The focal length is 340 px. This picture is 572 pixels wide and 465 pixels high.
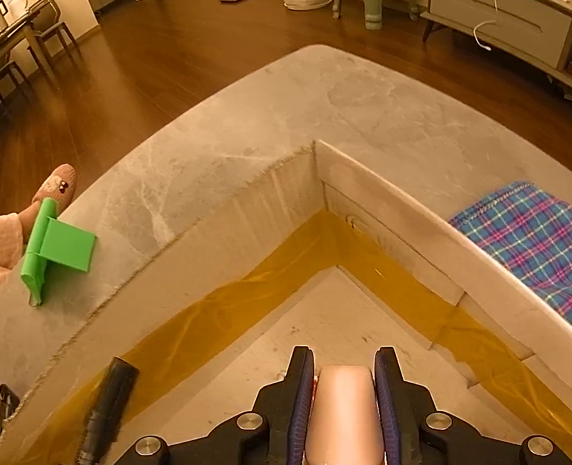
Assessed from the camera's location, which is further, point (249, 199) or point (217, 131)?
point (217, 131)

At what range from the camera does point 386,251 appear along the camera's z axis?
0.16 metres

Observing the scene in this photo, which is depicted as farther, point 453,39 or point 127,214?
point 453,39

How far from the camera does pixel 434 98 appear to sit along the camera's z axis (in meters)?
0.35

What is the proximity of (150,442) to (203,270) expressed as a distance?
3.67 inches

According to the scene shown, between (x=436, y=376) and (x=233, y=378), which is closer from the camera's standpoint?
(x=436, y=376)

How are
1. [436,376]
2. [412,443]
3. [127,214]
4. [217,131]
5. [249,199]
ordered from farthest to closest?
[217,131]
[127,214]
[436,376]
[249,199]
[412,443]

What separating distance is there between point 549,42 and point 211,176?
1.25 m

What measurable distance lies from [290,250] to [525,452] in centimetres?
15.5

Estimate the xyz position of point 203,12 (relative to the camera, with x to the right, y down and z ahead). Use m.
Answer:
(-0.715, -1.713, 2.185)

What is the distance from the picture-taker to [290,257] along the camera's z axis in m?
0.20

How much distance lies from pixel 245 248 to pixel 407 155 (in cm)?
21.2

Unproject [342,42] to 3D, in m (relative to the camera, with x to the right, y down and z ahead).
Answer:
(0.229, -0.923, 1.427)

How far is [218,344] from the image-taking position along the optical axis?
7.88 inches

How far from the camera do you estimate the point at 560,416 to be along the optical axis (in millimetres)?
102

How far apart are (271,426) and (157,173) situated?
343 millimetres

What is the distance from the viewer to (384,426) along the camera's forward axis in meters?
0.08

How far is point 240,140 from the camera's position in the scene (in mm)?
364

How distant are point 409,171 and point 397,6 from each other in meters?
1.82

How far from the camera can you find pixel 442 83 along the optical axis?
112.0 cm

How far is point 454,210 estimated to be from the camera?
260mm

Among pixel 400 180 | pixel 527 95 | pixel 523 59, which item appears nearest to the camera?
pixel 400 180

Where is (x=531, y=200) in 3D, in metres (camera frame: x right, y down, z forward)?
(0.201, -0.032, 0.226)
